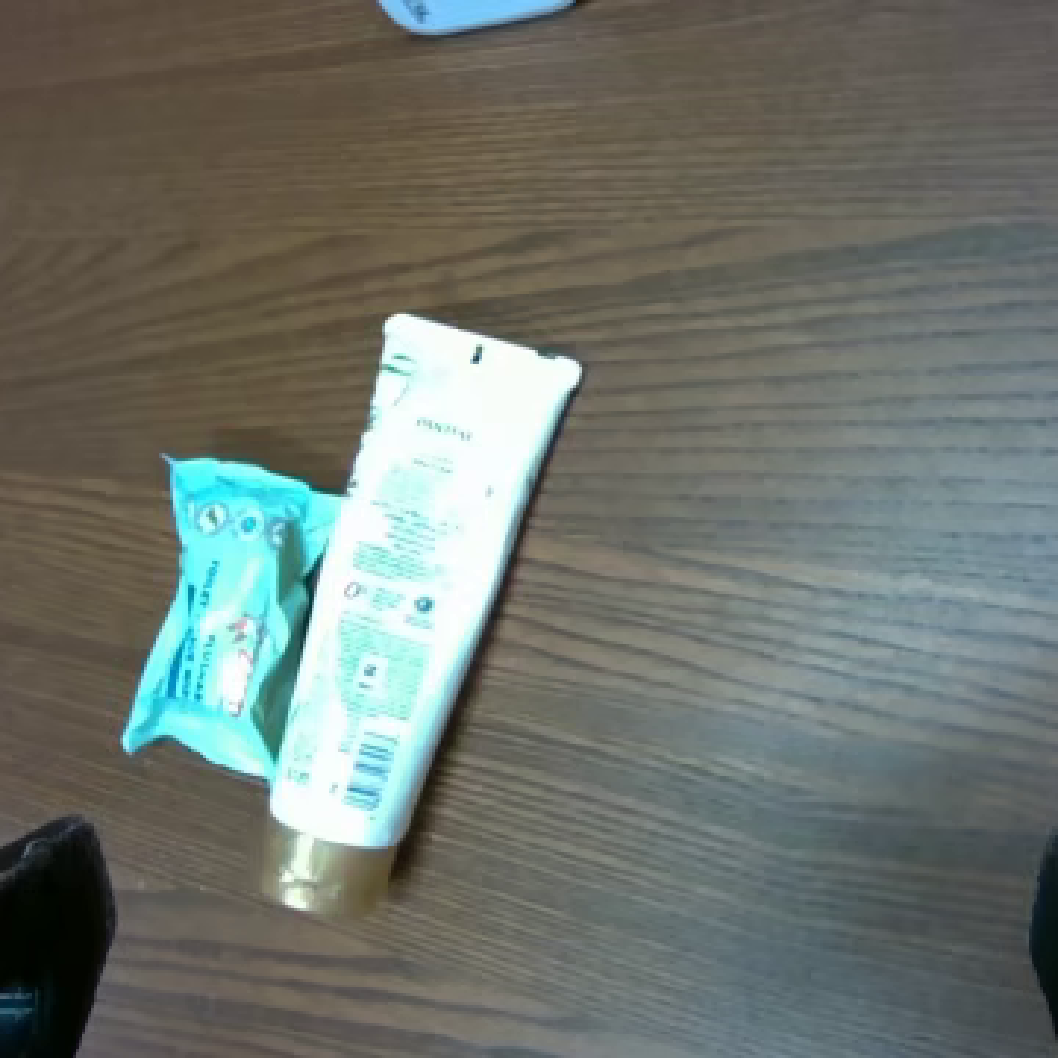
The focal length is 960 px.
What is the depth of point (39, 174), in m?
0.496
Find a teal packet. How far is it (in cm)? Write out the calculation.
Position in the image: (254, 515)
Opposite edges: (199, 753), (257, 468)
Apparent size = sqrt((257 - 199)^2 + (753 - 468)^2) = 291 px
Real size: about 11.6 cm
Depth = focal length * real size / apparent size = 960 * 11.6 / 291 = 38.3 cm
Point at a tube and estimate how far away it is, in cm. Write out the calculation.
Position in the image: (474, 392)
Opposite edges: (333, 915), (486, 339)
Apparent size = sqrt((486 - 333)^2 + (915 - 339)^2) = 596 px
Real size: about 21.3 cm
Depth = focal length * real size / apparent size = 960 * 21.3 / 596 = 34.3 cm
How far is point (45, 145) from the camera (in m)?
0.497
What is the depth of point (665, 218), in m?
0.359
